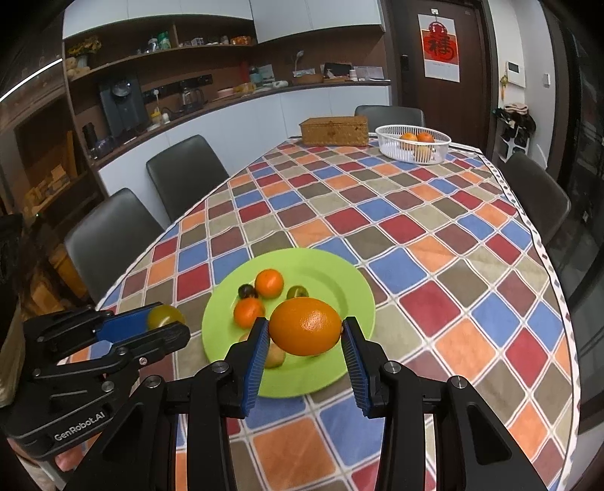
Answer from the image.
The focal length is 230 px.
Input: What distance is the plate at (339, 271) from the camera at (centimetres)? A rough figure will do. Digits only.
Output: 32
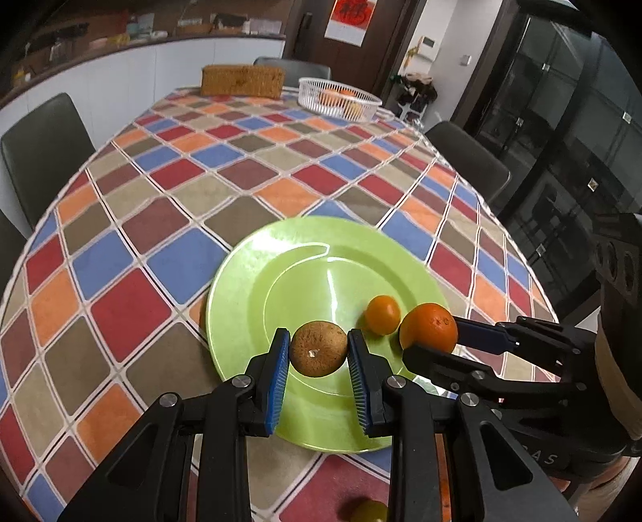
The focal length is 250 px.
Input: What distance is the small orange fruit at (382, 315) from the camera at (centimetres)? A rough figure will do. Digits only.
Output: 19
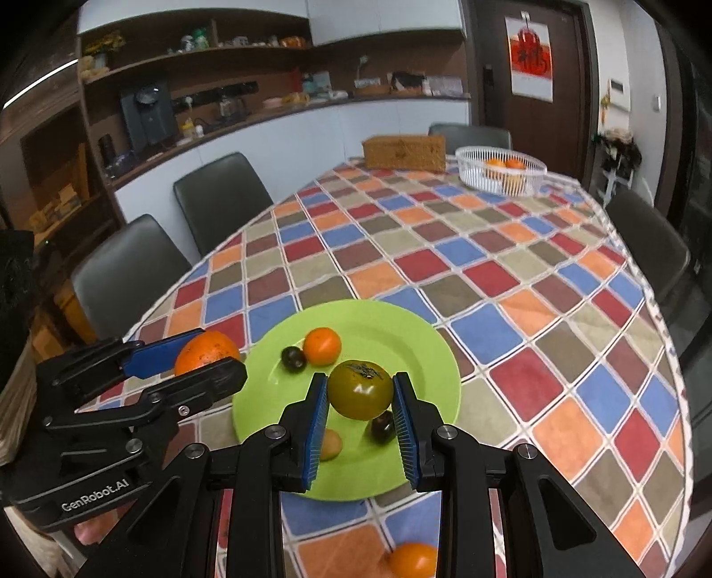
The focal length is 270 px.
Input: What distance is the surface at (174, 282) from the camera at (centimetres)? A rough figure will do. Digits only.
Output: 71
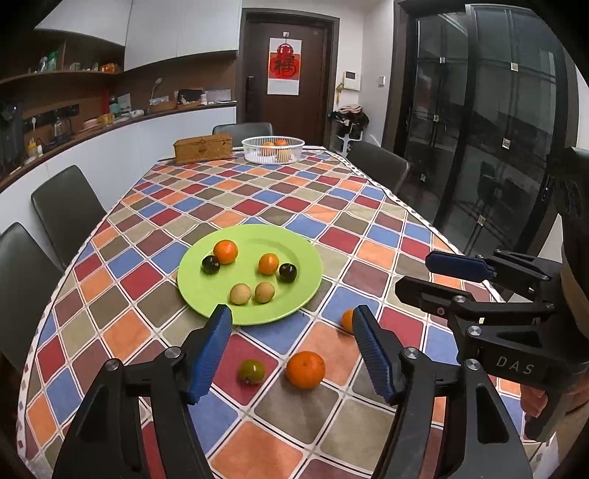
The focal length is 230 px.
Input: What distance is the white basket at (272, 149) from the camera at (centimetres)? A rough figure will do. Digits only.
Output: 76
